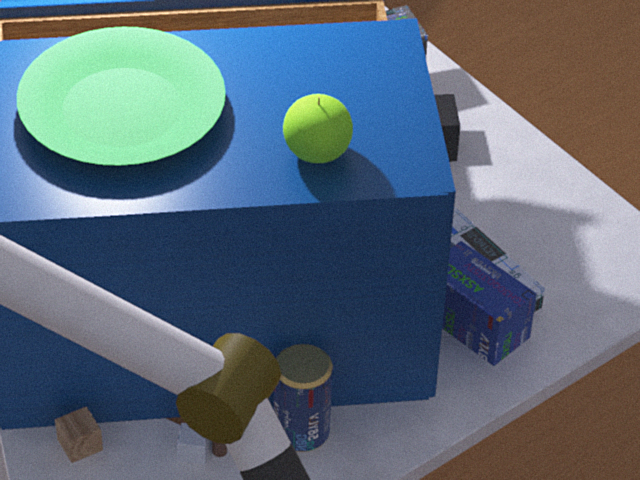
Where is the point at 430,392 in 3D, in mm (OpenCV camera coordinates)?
(132, 181, 2338)

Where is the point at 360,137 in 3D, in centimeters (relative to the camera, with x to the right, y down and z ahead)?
(4.4, -11.3, 215.8)

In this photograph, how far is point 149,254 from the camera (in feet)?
6.93

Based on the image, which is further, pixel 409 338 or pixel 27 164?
pixel 409 338

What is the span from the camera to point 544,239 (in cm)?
253.5

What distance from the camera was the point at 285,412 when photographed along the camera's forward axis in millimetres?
2236

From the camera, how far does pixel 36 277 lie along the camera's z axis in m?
1.68

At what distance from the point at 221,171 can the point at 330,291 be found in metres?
0.19

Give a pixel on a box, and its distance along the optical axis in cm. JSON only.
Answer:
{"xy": [486, 305], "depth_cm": 234.0}

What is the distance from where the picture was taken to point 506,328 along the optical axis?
7.702ft

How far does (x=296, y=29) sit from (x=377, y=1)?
0.14 meters

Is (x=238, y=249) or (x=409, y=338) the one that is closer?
(x=238, y=249)

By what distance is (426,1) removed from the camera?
13.193 feet

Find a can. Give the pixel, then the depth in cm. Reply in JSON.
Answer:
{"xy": [304, 396], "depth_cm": 220.6}

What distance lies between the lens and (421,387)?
2.32 meters

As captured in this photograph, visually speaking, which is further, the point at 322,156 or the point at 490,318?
the point at 490,318

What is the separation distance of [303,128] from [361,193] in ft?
0.31

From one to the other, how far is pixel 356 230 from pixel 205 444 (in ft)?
1.06

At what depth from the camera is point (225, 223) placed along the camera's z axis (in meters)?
2.09
